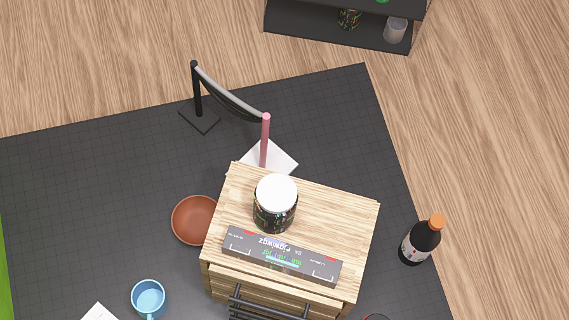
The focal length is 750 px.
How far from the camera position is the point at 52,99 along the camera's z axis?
248.4cm

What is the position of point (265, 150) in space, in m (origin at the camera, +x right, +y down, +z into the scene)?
(-0.038, -0.020, 1.534)

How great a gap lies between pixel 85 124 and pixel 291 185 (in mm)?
666

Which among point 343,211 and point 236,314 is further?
point 236,314

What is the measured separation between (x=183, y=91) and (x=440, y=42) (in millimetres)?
924

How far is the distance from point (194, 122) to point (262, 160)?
0.662 ft

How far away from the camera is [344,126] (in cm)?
171.4

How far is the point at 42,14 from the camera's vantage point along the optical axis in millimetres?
2604

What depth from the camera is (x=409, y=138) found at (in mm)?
2507

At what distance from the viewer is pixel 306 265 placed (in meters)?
1.25

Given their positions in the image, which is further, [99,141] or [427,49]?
[427,49]

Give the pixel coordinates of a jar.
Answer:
(275, 203)

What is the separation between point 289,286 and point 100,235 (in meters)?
0.50

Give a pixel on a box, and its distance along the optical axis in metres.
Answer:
[282,256], 1.256 metres

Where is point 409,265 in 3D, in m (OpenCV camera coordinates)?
(0.268, 0.226, 1.595)

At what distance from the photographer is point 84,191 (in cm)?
161.9

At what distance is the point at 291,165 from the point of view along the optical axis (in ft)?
5.43

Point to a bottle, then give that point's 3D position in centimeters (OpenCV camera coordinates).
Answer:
(421, 240), at (26.8, 15.8, 145.8)

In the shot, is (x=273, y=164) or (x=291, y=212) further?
(x=273, y=164)

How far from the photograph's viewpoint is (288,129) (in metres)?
1.70

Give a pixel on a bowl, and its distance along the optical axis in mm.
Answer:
[193,219], 1606 mm
